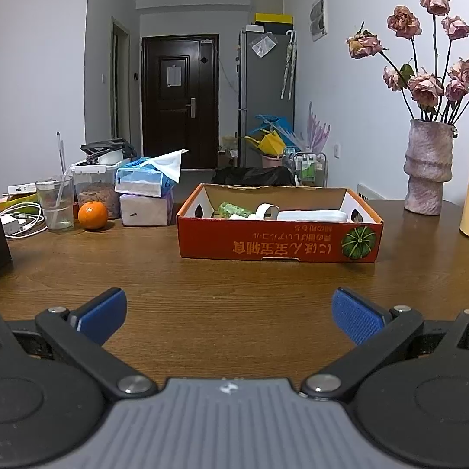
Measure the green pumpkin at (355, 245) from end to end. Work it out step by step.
Physical size ≈ 6.0 cm
Edge pixels: (345, 256), (372, 229)
Size in pixels = √((372 − 345)² + (256 − 229)²) = 38 px
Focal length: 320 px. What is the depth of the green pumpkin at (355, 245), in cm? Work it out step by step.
Distance from the camera = focal length × physical size / size in pixels = 320 × 6.0 / 38 = 50.5 cm
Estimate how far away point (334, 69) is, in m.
2.014
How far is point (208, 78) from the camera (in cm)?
460.3
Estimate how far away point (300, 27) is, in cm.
268.5
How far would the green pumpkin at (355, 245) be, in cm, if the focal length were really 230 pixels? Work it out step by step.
Distance from the camera = focal length × physical size / size in pixels = 230 × 6.0 / 38 = 36.3 cm
